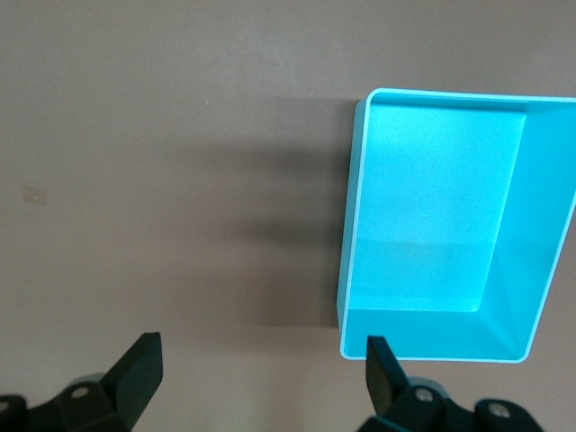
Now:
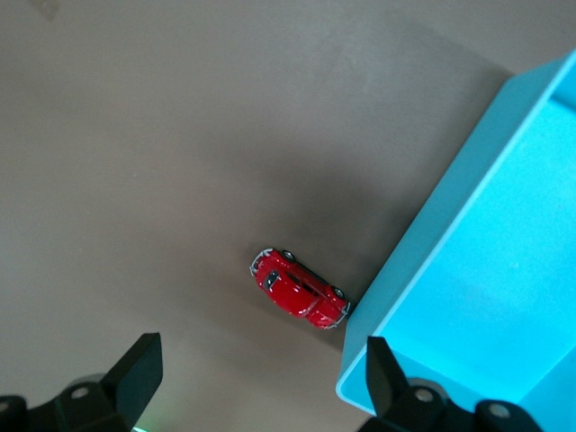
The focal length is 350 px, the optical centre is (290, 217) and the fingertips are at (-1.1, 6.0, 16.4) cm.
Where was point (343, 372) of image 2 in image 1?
[341, 338]
